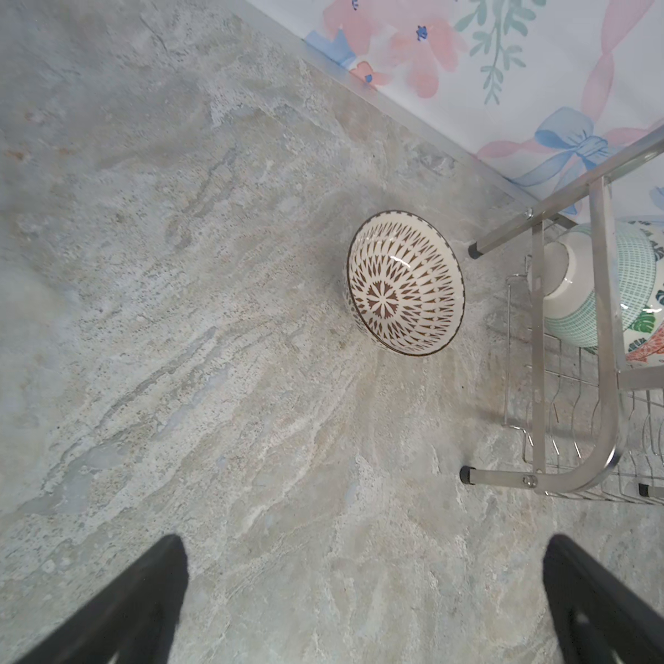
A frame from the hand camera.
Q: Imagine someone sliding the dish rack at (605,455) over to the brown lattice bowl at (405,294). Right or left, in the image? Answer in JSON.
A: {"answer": "left"}
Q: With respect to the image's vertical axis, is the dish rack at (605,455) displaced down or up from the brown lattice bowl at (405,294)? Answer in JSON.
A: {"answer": "down"}
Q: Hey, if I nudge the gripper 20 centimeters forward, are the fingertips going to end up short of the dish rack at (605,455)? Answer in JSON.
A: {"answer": false}
